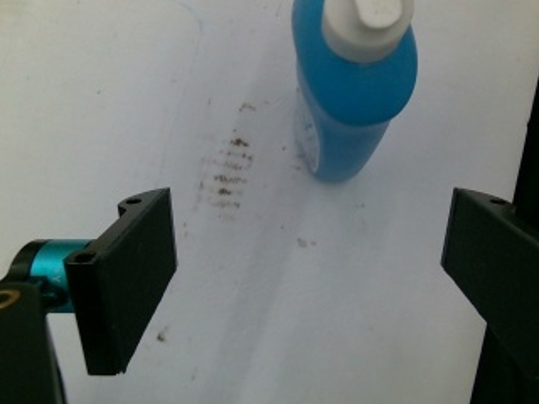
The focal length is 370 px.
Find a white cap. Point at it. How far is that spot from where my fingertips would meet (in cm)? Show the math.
Where the fingertips would meet: pixel (309, 226), depth ~ 11.4 cm
White cap: pixel (366, 24), depth ~ 12.3 cm
Forward = object depth - fingertip depth = 12.3 - 11.4 = 0.9 cm
Right of the fingertips ~ 2.0 cm
Down from the fingertips ~ -6.8 cm
Distance = sqrt(forward**2 + right**2 + down**2) = sqrt(0.9**2 + 2.0**2 + (-6.8)**2) = 7.1 cm
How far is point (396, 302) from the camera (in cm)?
30.3
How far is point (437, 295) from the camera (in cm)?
30.2
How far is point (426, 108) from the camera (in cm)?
31.9
